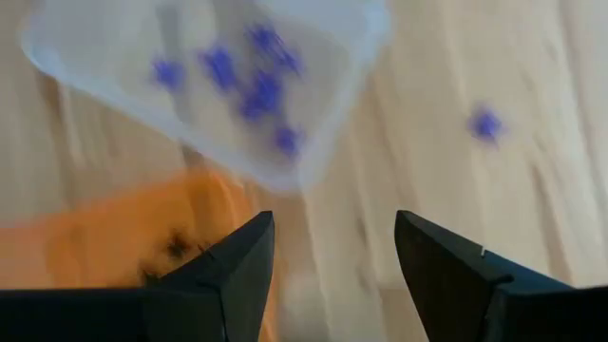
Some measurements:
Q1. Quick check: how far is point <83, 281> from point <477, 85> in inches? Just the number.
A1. 13.6

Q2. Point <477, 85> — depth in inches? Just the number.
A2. 9.4

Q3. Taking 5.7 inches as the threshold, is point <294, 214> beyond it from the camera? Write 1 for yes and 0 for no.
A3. 1

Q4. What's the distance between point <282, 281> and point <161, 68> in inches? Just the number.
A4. 7.5

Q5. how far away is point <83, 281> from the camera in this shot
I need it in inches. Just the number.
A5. 9.4

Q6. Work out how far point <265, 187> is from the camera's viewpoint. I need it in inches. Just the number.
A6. 9.5

